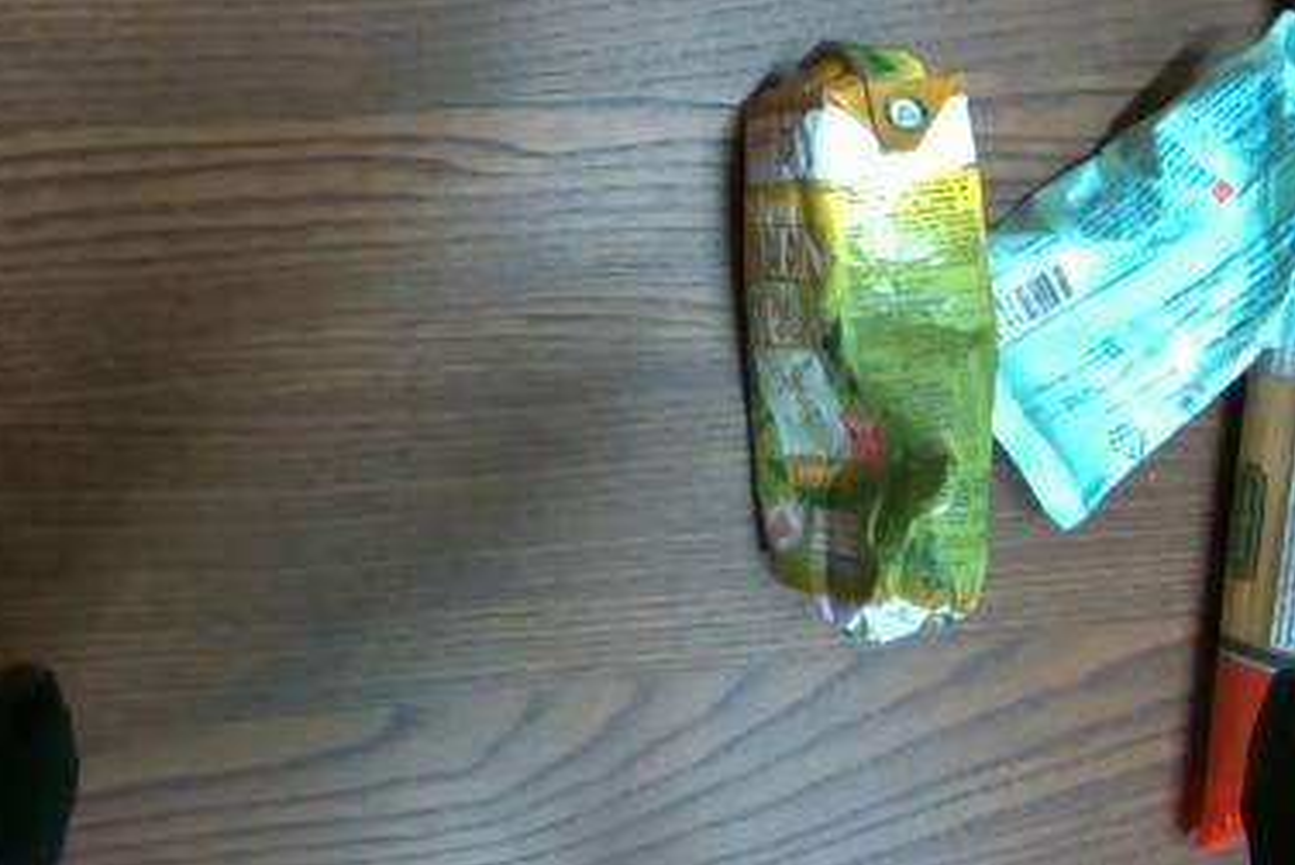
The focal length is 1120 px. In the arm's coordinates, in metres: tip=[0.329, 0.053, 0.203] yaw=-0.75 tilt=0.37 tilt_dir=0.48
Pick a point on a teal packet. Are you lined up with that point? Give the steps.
Teal packet: at (1214, 239)
Going straight down, the gripper lands at: (540, 372)
Offset right in the picture ≈ 0.178 m
Offset up in the picture ≈ 0.038 m
Picture right, in the arm's axes = (cos(yaw), sin(yaw)) = (cos(-0.75), sin(-0.75)) = (0.732, -0.682)
Picture up, in the arm's axes = (-sin(yaw), cos(yaw)) = (0.682, 0.732)
Move = offset right × picture right + offset up × picture up = 0.178 × (0.732, -0.682) + 0.038 × (0.682, 0.732) = (0.156, -0.094) m
New position = tip + move = (0.329, 0.053) + (0.156, -0.094) = (0.485, -0.041) m
Length of the move = √(0.156² + (-0.094)²) = 0.182 m
Lined up (within 0.02 m)? 0.182 ≥ 0.02, so no
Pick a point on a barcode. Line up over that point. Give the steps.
Barcode: at (1038, 294)
Going straight down, the gripper lands at: (540, 372)
Offset right in the picture ≈ 0.130 m
Offset up in the picture ≈ 0.024 m
Picture right, in the arm's axes = (cos(yaw), sin(yaw)) = (cos(-0.75), sin(-0.75)) = (0.732, -0.682)
Picture up, in the arm's axes = (-sin(yaw), cos(yaw)) = (0.682, 0.732)
Move = offset right × picture right + offset up × picture up = 0.130 × (0.732, -0.682) + 0.024 × (0.682, 0.732) = (0.112, -0.071) m
New position = tip + move = (0.329, 0.053) + (0.112, -0.071) = (0.441, -0.018) m
Length of the move = √(0.112² + (-0.071)²) = 0.133 m
Already lined up (within 0.02 m)? 0.133 ≥ 0.02, so no
